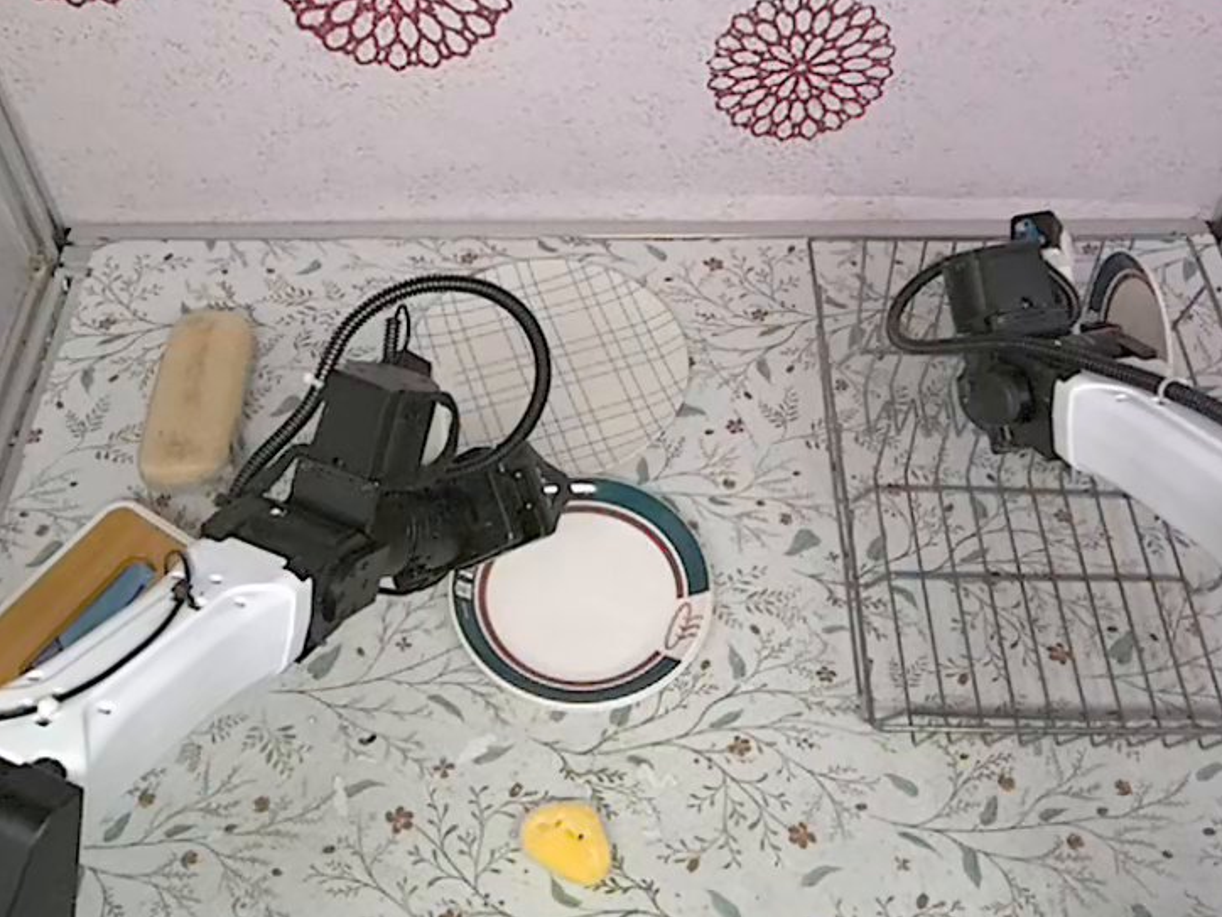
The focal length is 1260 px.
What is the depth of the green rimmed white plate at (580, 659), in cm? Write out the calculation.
True size: about 15.5 cm
Opposite edges: (475, 659), (684, 659)
Apparent size = 684 - 475 = 209 px
Distance = focal length * true size / apparent size = 1260 * 15.5 / 209 = 93.4 cm
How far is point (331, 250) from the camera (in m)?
1.224
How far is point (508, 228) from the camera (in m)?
1.273
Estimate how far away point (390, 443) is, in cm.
69.9
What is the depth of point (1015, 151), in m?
1.227
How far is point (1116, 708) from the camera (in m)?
0.911
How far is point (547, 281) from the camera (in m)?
1.194
